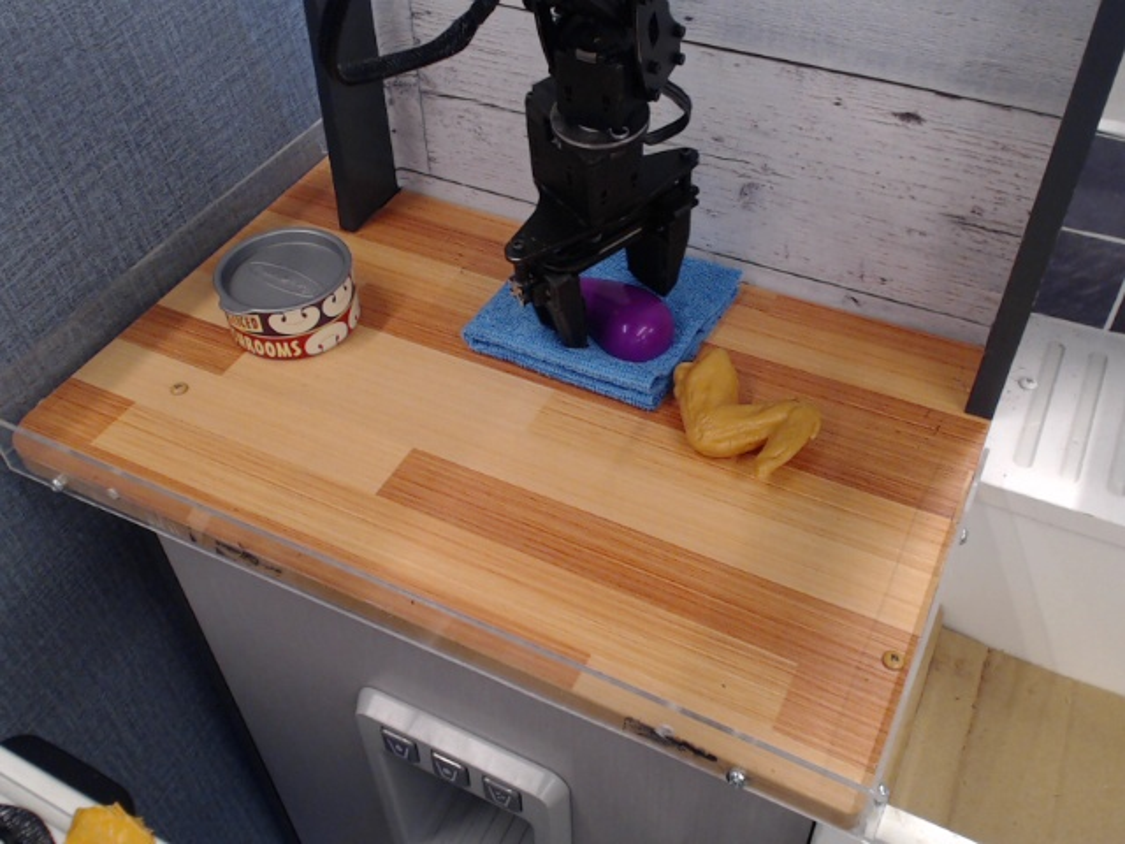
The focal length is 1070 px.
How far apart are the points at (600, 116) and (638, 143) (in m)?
0.028
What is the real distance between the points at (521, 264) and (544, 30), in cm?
9.7
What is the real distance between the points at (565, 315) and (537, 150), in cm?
7.3
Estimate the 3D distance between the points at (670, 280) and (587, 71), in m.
0.135
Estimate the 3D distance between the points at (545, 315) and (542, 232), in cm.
5.9
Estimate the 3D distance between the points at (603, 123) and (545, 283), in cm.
7.5
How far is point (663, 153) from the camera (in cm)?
48.4
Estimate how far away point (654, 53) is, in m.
0.405
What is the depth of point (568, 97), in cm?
42.0
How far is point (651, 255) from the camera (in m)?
0.516
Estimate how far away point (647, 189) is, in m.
0.470
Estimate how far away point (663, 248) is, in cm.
50.3
